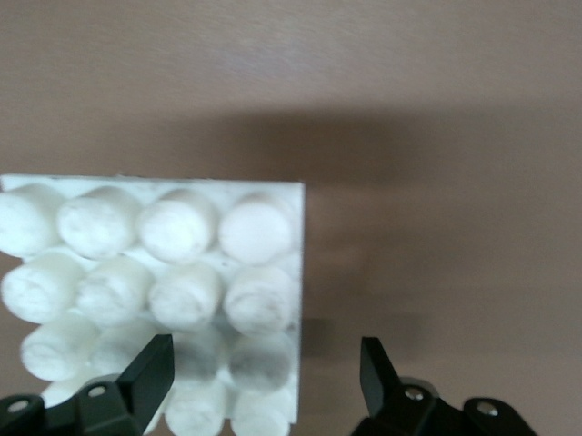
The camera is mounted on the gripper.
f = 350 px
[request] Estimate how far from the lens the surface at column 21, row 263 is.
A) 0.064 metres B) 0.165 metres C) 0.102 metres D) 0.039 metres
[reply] B) 0.165 metres
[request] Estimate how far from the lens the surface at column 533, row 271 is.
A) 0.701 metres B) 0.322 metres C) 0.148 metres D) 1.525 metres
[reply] C) 0.148 metres
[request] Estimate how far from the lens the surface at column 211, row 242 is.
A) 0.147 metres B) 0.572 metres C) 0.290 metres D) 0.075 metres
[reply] A) 0.147 metres
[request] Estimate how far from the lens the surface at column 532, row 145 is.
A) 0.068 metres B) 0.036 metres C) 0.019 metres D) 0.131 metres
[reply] D) 0.131 metres
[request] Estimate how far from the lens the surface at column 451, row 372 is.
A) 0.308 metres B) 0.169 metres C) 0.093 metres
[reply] B) 0.169 metres
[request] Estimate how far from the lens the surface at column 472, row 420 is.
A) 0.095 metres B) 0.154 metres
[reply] A) 0.095 metres
